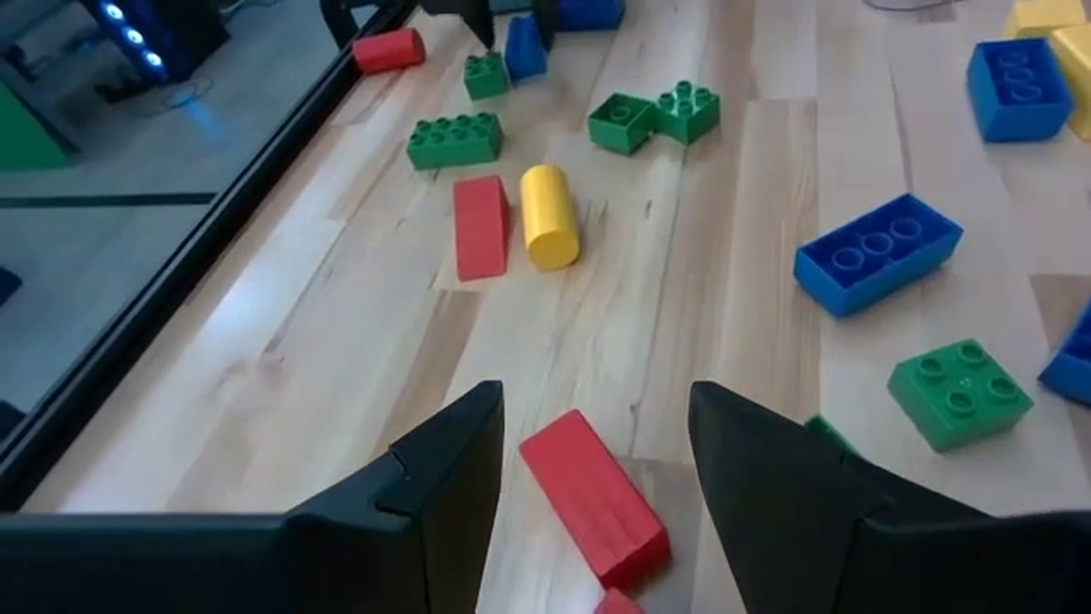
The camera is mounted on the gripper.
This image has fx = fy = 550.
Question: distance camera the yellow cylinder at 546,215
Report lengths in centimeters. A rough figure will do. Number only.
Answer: 31

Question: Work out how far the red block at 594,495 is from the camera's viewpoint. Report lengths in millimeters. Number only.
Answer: 205

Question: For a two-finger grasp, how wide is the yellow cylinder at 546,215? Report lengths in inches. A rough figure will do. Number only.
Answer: 1

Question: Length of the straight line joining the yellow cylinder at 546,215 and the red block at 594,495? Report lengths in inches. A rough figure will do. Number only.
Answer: 6

